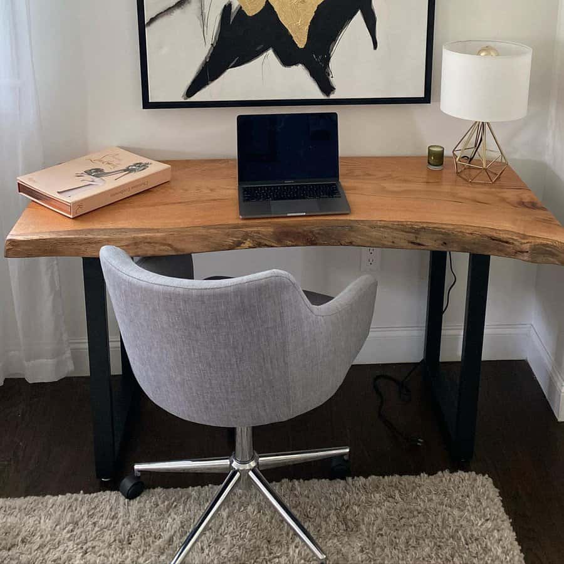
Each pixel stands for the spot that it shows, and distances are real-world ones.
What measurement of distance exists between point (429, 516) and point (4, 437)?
4.23 ft

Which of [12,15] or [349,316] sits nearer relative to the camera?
[349,316]

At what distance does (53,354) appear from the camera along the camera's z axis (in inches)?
108

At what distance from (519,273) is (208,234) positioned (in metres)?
1.25

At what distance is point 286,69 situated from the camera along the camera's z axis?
2.48 m

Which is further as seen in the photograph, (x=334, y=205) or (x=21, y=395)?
(x=21, y=395)

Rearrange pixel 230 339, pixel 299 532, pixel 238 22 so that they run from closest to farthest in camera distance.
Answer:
pixel 230 339 < pixel 299 532 < pixel 238 22

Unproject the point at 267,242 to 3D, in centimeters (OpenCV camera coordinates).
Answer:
(-4, -10, 211)

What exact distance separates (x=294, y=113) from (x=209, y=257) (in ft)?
1.98

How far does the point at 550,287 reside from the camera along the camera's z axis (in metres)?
2.74

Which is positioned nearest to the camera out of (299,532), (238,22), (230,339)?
(230,339)

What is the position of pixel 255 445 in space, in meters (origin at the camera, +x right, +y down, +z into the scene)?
(-0.08, 0.50, 2.53)

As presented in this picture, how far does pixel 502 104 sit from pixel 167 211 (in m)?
0.93

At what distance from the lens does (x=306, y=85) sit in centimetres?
250

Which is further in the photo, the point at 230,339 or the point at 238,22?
the point at 238,22

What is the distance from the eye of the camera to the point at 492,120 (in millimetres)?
2232

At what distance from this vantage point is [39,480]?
2.36 meters

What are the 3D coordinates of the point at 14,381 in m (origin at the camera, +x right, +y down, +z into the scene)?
(-0.90, 0.34, 2.83)

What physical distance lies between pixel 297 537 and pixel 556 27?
1656mm

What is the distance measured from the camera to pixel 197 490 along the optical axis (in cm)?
231

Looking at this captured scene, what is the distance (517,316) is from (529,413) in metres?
0.39

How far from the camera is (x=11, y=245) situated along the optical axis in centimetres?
205

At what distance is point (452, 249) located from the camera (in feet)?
6.95
